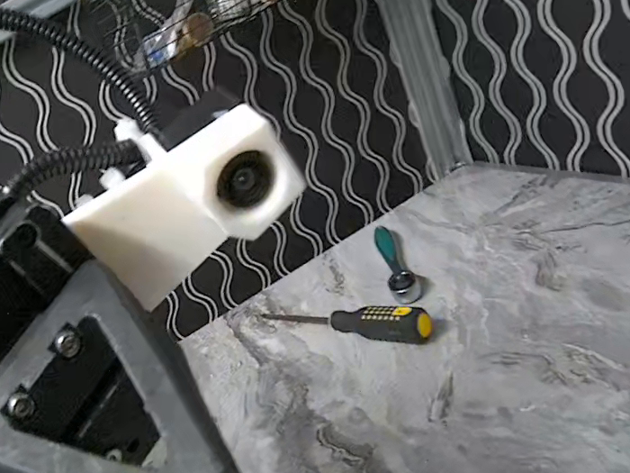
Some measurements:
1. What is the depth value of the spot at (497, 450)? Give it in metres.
around 0.449 metres
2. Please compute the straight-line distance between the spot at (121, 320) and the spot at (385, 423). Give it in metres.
around 0.373 metres
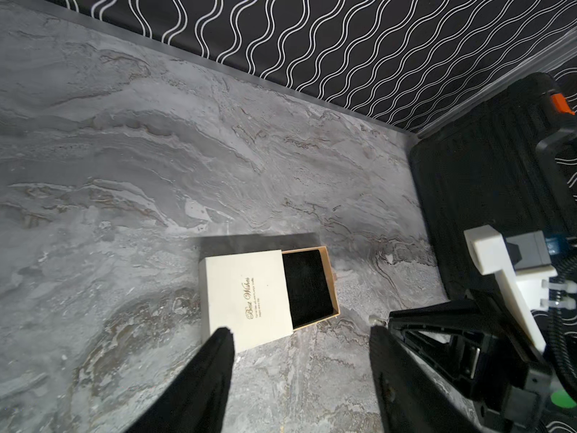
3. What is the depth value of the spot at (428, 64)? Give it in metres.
around 0.493 metres
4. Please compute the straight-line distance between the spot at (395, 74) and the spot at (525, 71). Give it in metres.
around 0.346 metres
